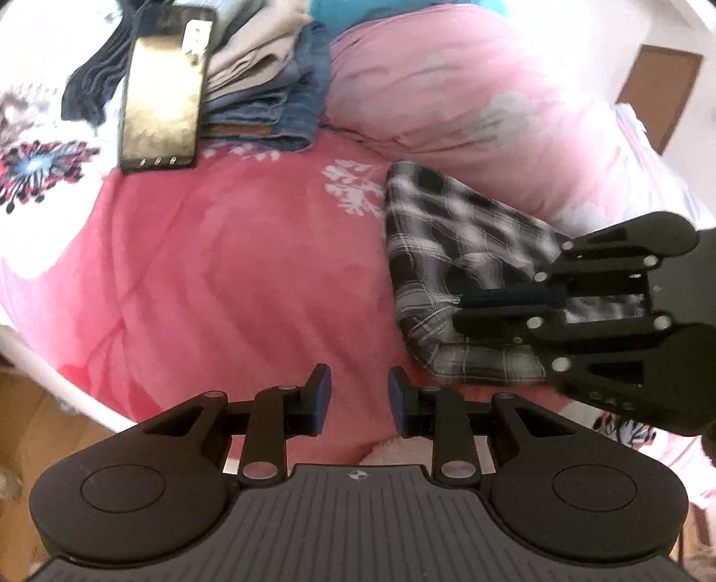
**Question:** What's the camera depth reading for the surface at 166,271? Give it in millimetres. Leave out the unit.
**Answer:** 169

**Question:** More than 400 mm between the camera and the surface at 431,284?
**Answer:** No.

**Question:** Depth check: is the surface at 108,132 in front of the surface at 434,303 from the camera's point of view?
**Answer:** No.

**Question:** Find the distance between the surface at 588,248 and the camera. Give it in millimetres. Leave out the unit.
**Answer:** 146

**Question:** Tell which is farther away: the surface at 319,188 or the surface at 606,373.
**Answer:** surface at 319,188

